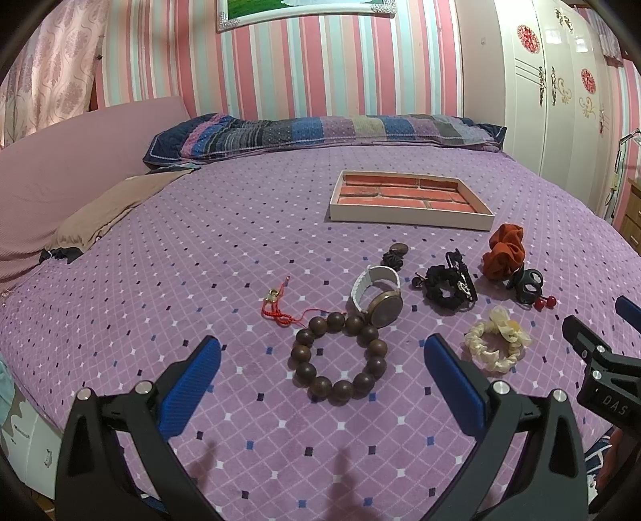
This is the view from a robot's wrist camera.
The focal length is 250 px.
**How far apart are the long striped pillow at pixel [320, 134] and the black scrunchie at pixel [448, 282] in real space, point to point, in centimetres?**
112.1

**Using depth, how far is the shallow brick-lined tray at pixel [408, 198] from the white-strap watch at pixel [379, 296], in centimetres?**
38.9

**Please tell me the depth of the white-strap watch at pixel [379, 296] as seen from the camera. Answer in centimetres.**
24.5

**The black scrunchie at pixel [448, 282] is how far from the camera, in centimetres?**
30.0

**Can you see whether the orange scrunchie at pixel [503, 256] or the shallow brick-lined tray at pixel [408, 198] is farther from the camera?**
shallow brick-lined tray

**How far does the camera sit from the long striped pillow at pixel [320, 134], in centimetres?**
116.0

